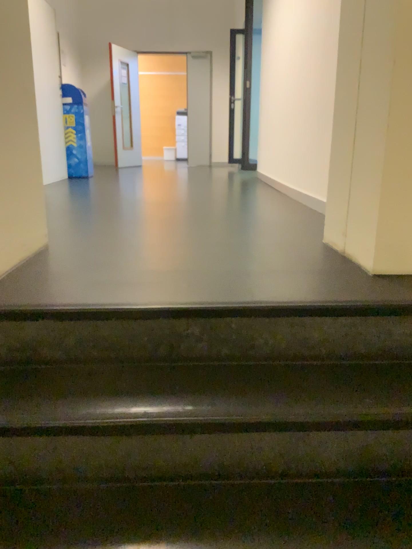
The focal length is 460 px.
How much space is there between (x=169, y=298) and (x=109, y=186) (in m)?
3.11

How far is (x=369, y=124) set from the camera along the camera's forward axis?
5.12ft

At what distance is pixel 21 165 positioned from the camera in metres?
1.64

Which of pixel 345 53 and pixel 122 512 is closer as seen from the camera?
pixel 122 512

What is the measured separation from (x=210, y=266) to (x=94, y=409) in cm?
74

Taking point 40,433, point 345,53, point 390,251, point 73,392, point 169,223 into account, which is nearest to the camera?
point 40,433

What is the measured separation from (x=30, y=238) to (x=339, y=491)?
1.33 metres

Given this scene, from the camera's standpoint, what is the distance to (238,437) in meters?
1.05

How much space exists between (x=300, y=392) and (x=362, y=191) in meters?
0.82

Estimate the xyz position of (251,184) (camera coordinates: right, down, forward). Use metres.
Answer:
(0.46, -0.84, 4.61)

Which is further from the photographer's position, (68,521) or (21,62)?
(21,62)

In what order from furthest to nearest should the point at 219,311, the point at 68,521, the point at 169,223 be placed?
the point at 169,223, the point at 219,311, the point at 68,521

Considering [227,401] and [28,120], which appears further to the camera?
[28,120]

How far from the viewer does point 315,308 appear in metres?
1.25

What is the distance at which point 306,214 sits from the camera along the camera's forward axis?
2.88 m

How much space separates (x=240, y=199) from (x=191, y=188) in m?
0.74

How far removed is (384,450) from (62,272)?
111cm

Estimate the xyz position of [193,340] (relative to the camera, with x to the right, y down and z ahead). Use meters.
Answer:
(-0.03, 0.20, 1.28)

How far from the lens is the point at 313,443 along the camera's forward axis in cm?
106

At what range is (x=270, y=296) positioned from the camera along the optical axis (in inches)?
51.8

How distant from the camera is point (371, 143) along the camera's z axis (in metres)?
1.54

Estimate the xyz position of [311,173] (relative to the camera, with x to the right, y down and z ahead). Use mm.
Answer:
(720, -644, 3131)

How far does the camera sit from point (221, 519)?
97 centimetres
